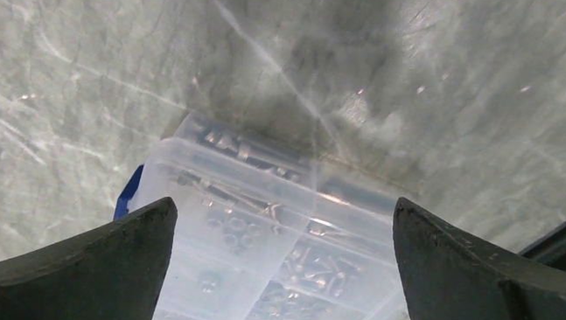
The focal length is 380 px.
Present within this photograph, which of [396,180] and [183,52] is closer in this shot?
[183,52]

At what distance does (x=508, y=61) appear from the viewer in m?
0.151

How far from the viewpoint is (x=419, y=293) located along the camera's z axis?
0.111 meters

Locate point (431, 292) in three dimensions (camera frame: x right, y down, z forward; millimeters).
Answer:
(41, 36, 101)

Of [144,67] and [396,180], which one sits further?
[396,180]

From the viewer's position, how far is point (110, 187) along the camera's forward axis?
0.689 ft

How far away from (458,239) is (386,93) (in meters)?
0.084

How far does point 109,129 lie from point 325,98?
0.349 ft

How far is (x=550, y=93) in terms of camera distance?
6.21 inches

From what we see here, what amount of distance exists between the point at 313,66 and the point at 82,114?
11.3 centimetres

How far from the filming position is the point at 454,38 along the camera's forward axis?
14.8 cm

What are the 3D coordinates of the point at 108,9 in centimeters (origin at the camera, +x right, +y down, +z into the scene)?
(-7.0, -6.1, 15.3)

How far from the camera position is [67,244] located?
0.095 meters

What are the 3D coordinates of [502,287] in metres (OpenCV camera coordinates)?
(0.040, 0.023, 0.067)

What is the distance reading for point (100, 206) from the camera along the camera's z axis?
219 millimetres

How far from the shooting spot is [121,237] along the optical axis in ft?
0.347

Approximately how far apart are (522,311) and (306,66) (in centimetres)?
12.3

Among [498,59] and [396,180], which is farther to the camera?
[396,180]

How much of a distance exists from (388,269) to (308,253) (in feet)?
0.170

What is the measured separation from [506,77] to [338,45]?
73 millimetres

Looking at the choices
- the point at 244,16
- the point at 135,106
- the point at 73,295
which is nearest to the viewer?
the point at 73,295

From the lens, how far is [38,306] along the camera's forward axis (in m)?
0.073

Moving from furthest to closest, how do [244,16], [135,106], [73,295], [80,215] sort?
[80,215] > [135,106] > [244,16] > [73,295]
